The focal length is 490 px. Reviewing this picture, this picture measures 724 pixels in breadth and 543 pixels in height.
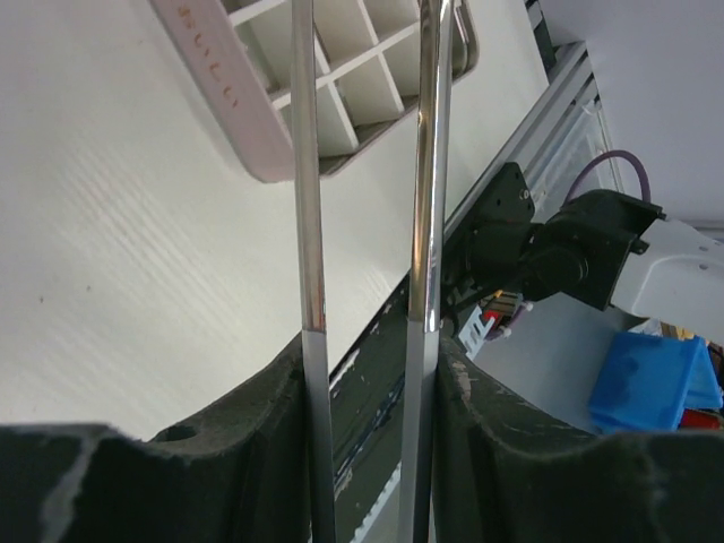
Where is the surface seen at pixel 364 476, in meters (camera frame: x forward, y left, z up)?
(0.391, -0.003, -0.165)

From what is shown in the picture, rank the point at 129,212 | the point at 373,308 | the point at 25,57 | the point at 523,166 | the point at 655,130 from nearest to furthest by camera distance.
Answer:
the point at 25,57 → the point at 129,212 → the point at 373,308 → the point at 523,166 → the point at 655,130

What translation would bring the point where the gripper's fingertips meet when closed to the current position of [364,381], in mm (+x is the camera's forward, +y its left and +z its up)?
(235, 1, -67)

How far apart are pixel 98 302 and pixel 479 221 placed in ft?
1.02

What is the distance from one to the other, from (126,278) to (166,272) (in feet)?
0.07

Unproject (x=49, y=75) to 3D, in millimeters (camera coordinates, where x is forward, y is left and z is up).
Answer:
(229, 144, 91)

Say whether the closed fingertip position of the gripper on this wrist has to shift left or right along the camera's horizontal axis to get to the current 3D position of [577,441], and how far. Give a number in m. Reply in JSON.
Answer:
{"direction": "right", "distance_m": 0.024}

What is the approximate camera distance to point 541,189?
525mm

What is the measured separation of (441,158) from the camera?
0.315ft

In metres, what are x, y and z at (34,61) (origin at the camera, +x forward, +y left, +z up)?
(0.225, 0.148, 0.095)

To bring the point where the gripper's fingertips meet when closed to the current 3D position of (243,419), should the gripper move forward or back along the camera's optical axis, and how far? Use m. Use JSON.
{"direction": "back", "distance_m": 0.069}

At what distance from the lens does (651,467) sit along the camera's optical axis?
0.03 metres

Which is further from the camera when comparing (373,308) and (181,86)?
(373,308)

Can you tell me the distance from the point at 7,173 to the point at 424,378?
22.0 centimetres

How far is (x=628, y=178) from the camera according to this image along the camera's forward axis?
65.9 cm

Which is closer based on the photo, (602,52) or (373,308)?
(373,308)

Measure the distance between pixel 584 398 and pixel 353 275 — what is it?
0.47m

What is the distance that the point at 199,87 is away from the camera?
10.82 inches

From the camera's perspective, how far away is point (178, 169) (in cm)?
27.3

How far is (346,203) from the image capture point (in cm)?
35.5

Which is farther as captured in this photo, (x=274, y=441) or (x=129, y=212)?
(x=129, y=212)

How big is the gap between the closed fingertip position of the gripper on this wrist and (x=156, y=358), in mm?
176

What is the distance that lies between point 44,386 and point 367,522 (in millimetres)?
270

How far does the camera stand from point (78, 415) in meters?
0.25

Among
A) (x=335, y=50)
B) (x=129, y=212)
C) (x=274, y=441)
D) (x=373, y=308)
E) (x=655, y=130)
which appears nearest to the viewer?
(x=274, y=441)

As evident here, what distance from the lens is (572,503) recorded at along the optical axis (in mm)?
45

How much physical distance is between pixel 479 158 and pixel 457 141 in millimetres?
36
